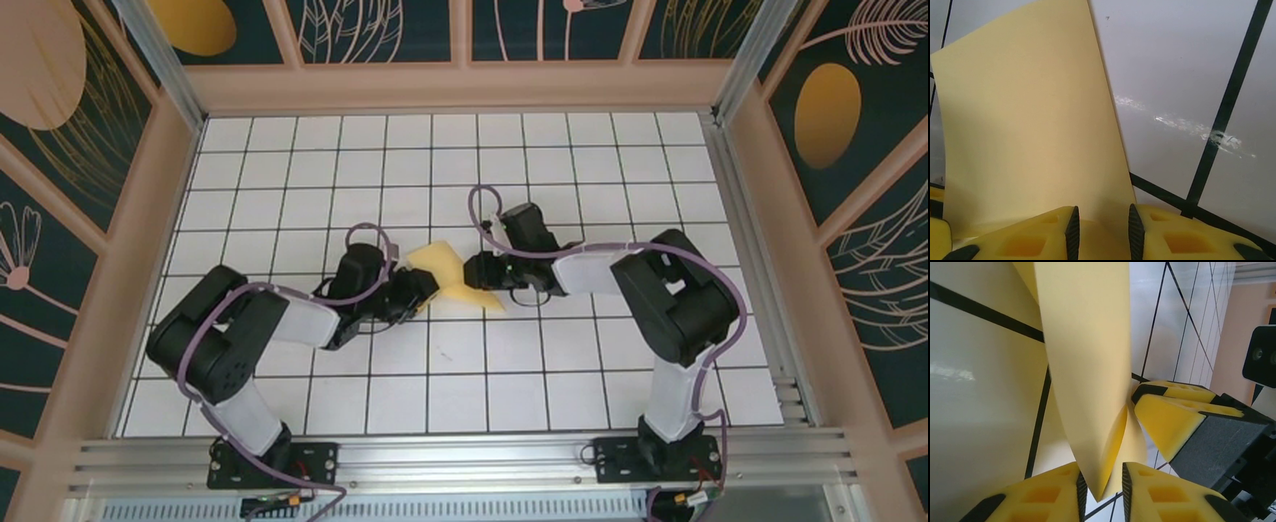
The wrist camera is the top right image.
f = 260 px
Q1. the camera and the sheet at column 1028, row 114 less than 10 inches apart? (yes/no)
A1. Yes.

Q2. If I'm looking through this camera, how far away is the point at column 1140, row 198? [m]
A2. Approximately 0.096 metres.

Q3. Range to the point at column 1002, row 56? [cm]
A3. Approximately 14.0 centimetres.

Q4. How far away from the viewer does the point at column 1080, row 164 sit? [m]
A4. Approximately 0.110 metres.

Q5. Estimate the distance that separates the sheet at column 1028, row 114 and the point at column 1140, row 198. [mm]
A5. Approximately 68 millimetres.

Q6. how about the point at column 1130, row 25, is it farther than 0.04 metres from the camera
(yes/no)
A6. Yes.

